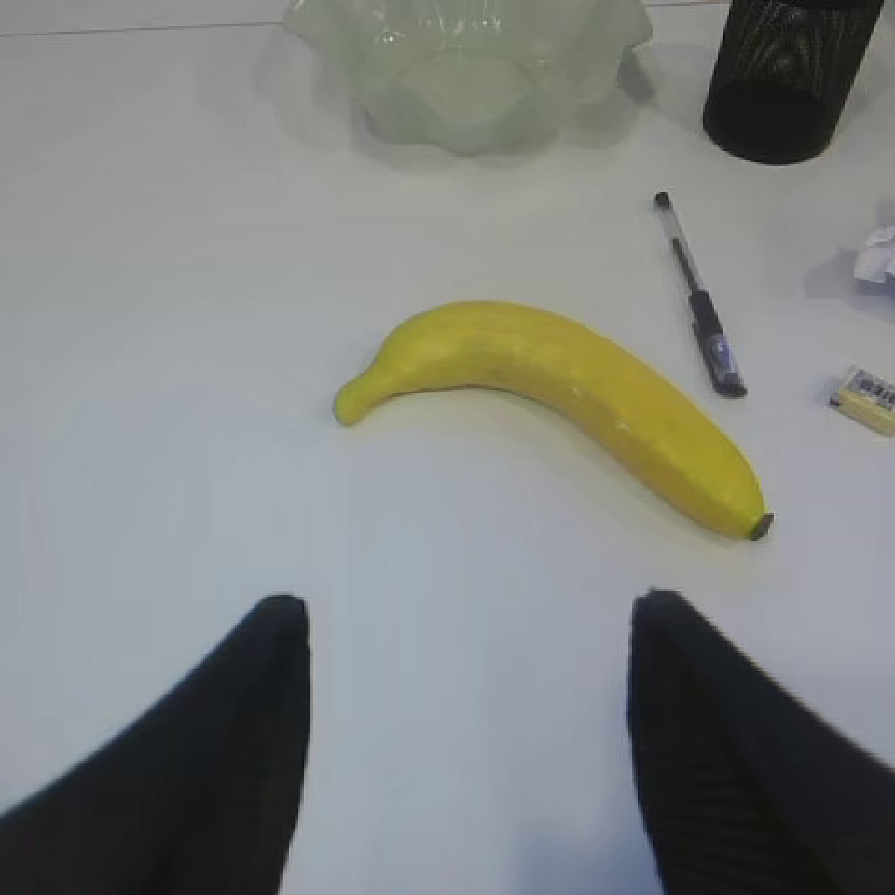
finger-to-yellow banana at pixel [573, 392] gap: 30 centimetres.
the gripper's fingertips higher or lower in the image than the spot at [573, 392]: Lower.
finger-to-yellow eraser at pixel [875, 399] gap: 37 centimetres.
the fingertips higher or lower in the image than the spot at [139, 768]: Higher.
